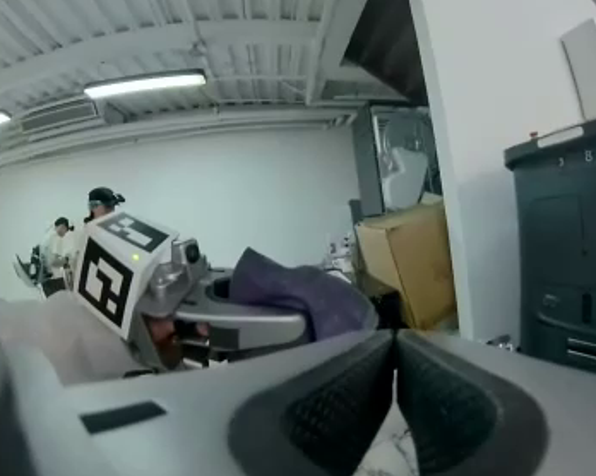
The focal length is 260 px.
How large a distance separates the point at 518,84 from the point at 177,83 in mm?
2523

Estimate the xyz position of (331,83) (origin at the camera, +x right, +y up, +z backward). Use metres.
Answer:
(0.277, 1.719, -2.601)

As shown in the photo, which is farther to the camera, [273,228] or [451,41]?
[273,228]

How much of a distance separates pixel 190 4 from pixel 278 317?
235.6 cm

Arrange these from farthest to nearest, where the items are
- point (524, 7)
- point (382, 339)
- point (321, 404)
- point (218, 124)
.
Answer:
point (218, 124) → point (524, 7) → point (382, 339) → point (321, 404)

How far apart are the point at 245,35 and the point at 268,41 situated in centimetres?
18.9

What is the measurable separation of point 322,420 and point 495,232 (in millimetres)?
990

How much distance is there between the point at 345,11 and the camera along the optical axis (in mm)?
1422

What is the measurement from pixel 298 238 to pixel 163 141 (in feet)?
7.472

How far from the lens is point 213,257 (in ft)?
11.544

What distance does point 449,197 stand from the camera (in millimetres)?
808

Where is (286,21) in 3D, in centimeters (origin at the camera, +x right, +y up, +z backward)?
(-22.6, 174.3, -177.8)

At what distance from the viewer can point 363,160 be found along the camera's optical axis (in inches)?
73.62

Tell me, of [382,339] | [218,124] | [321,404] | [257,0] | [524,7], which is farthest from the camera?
[218,124]

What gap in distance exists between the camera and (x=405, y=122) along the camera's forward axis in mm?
1602

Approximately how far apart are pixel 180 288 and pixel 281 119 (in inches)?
132.26

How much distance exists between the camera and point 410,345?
0.092 metres

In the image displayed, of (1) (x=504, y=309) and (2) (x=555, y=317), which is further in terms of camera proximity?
(1) (x=504, y=309)

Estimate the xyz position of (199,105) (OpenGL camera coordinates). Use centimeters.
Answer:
(-140.0, 168.3, -331.0)

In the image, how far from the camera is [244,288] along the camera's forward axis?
23.5 centimetres

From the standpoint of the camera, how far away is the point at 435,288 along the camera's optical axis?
35.70 inches

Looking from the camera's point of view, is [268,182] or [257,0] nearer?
[257,0]

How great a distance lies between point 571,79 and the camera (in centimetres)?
74.6
